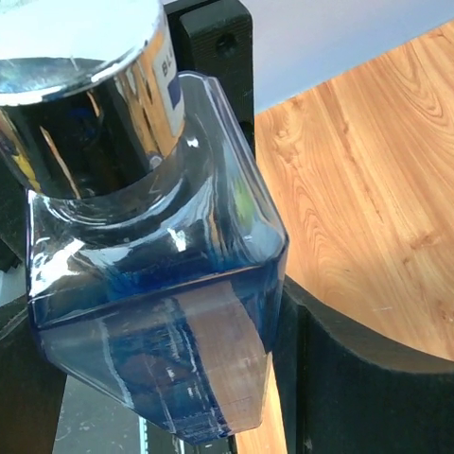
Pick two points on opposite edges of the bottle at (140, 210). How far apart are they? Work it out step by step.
Real span ≈ 5.5 cm
Endpoints: (27, 249), (258, 170)
Apparent span = √((258 − 27)² + (249 − 170)²) = 244 px
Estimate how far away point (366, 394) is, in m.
0.06
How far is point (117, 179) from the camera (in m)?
0.07
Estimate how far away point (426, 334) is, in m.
0.45
